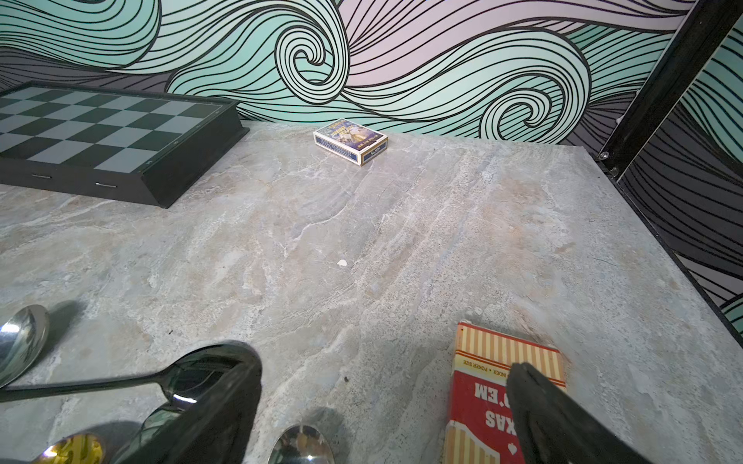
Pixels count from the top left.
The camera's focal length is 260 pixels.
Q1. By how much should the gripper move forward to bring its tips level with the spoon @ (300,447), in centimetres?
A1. 1.7 centimetres

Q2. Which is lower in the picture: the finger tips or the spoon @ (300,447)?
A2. the spoon @ (300,447)

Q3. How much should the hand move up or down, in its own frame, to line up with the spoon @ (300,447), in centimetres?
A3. down: 8.0 centimetres

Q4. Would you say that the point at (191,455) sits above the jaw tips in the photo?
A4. no

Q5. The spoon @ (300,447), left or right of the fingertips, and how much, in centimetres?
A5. left: 4.4 centimetres

